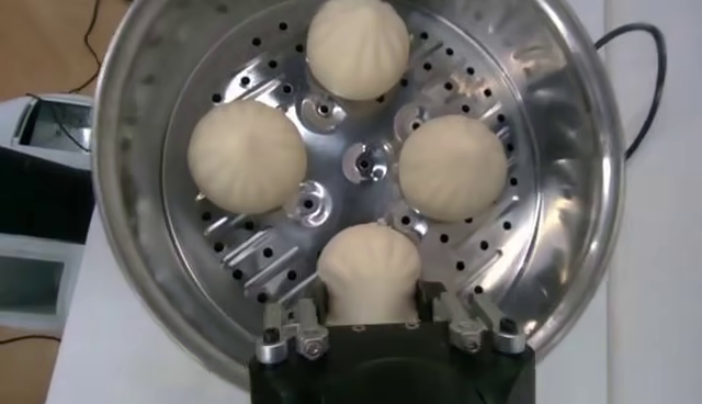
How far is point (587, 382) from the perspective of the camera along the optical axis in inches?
17.30

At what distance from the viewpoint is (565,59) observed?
0.235m

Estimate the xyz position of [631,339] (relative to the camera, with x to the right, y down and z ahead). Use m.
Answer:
(0.318, 0.150, 0.410)

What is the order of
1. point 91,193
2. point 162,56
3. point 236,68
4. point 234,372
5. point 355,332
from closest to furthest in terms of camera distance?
point 355,332 < point 234,372 < point 162,56 < point 236,68 < point 91,193

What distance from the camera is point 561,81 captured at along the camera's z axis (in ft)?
0.792

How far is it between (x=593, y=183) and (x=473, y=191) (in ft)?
0.257

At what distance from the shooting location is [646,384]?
38.4 centimetres

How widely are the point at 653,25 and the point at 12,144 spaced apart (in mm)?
1272

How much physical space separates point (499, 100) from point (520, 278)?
0.133 m

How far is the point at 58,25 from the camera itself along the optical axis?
119.4 cm

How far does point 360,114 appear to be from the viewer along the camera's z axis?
0.266 metres

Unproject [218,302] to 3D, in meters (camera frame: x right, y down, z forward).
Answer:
(-0.088, 0.061, 0.235)

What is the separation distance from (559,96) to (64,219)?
95.1 cm

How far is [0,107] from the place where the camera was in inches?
36.15

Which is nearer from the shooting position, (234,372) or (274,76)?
(234,372)

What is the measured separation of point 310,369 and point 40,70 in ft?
4.996

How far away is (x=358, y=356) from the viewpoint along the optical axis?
14.4 cm

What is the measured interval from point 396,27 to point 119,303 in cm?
37.0

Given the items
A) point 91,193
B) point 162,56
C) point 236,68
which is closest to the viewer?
point 162,56

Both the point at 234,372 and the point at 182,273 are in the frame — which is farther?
the point at 182,273

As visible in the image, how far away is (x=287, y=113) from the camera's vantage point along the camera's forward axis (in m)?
0.263

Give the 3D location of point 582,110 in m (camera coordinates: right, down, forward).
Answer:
(0.150, -0.064, 0.234)

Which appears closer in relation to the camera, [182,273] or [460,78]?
[182,273]
